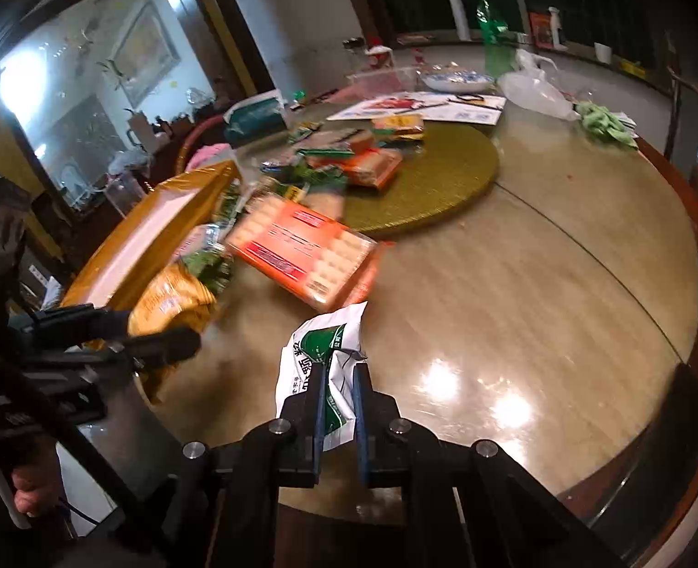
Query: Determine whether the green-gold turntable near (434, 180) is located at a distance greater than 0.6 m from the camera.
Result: no
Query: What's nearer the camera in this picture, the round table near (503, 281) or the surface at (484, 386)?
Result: That's the surface at (484, 386).
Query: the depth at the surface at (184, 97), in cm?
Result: 115.2 cm or so.
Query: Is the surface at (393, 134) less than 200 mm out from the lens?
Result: no
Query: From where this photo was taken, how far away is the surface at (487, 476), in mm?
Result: Roughly 55 mm from the viewpoint.
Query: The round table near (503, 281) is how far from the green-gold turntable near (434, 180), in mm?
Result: I'd say 134 mm.
